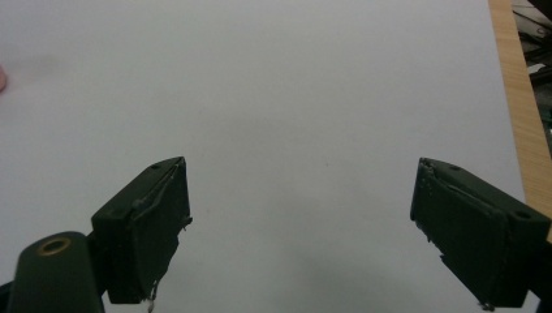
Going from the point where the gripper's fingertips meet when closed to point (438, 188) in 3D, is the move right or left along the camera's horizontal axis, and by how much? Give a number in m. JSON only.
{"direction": "right", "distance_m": 0.039}

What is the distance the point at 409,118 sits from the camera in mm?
199

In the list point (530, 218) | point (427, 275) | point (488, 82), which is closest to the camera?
point (530, 218)

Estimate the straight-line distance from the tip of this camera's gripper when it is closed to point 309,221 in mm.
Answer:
50

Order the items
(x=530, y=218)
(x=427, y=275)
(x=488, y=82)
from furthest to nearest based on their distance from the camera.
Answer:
(x=488, y=82)
(x=427, y=275)
(x=530, y=218)

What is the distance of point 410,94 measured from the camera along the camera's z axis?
21.2 cm

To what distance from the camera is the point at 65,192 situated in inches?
6.05

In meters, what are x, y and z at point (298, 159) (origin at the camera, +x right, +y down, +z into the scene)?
(0.014, 0.002, 0.174)

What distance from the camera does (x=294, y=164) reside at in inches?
6.76

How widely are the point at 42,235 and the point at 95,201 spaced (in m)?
0.027

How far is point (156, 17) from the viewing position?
256mm

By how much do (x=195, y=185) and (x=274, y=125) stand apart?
0.209 feet

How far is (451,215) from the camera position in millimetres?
78

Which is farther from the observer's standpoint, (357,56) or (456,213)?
(357,56)

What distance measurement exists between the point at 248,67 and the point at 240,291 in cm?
15.9

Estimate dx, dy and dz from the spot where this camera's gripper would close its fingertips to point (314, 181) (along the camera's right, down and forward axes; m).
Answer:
(0.014, 0.008, 0.054)

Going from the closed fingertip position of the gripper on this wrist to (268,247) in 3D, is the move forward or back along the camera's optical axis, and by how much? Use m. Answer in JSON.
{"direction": "forward", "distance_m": 0.031}

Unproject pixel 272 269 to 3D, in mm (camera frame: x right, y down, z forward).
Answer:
(-1, 55, 137)

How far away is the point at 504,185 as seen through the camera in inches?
6.79

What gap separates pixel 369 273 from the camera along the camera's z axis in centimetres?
13.9

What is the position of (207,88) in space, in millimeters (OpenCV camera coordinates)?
(-49, -49, 204)

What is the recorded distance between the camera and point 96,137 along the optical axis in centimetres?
17.5

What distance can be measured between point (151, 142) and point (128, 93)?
0.050m

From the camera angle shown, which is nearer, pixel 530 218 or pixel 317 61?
pixel 530 218

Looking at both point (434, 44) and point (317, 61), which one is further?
point (434, 44)

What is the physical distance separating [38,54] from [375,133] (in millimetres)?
261

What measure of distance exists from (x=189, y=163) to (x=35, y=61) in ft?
0.517
